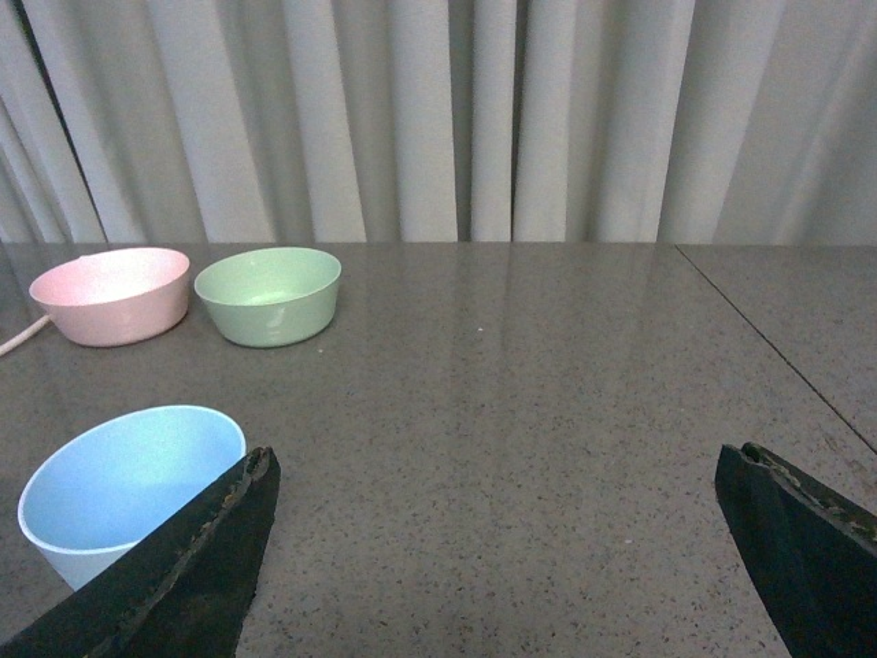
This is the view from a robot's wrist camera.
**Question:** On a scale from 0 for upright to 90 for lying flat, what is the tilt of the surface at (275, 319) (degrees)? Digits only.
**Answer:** 17

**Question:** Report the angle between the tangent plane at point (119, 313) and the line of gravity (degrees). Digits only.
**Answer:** 15

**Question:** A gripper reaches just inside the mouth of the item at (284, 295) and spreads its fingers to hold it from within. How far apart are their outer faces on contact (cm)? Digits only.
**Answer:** 11.5

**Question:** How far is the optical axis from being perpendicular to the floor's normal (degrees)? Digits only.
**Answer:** 29

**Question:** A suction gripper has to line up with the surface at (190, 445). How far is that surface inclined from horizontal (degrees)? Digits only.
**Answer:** 79

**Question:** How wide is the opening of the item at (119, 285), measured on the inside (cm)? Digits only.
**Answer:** 11.0

